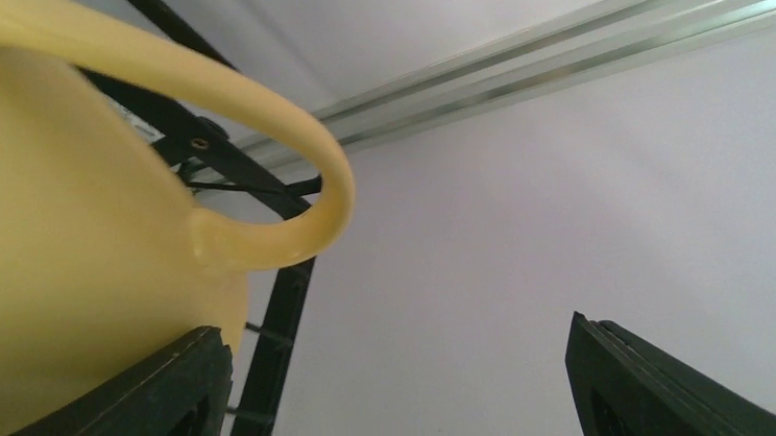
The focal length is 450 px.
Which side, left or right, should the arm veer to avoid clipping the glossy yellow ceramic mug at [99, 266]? Right.
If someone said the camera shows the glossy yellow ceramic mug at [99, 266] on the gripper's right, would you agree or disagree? Disagree.
